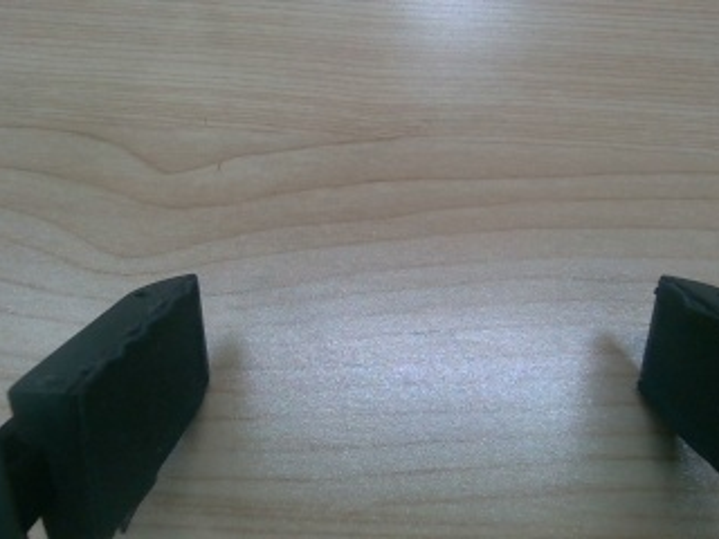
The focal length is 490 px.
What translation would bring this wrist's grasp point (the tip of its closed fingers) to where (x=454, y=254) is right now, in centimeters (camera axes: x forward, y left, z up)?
(1.9, -1.2, 1.0)

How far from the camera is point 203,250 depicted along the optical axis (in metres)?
0.13

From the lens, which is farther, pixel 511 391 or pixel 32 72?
pixel 32 72

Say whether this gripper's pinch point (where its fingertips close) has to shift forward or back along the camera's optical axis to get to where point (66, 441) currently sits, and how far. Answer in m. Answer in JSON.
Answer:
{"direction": "back", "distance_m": 0.052}

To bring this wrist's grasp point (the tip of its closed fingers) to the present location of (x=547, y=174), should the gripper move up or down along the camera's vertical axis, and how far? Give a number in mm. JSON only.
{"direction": "up", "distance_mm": 35}

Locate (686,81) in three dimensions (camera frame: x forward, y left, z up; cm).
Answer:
(15.2, -10.6, 6.1)

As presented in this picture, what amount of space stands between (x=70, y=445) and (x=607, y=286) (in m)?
0.12

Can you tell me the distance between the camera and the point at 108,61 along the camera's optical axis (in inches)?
6.34

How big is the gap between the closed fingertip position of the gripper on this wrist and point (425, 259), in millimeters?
21

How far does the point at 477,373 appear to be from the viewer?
0.380 ft

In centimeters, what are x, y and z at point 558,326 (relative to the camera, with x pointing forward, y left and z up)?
(12.0, -5.0, -1.4)

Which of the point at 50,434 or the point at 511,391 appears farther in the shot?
the point at 511,391

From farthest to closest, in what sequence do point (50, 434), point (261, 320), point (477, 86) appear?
point (477, 86), point (261, 320), point (50, 434)

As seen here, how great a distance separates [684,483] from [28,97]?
0.651 ft

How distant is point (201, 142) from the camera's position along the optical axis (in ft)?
0.48

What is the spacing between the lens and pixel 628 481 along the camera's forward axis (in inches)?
3.90

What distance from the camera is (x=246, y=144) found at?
0.15 meters

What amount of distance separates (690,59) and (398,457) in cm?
15.8

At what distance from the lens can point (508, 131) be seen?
14.7 cm

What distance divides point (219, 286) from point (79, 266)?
0.101 ft

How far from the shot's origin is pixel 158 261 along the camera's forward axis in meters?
0.12

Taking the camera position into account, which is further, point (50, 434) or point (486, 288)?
point (486, 288)

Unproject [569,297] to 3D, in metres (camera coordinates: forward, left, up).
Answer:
(0.123, -0.054, -0.007)

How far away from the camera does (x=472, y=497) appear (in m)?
0.11

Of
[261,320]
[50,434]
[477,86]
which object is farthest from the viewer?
[477,86]

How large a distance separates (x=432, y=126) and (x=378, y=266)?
0.162 feet

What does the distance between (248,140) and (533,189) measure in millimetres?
85
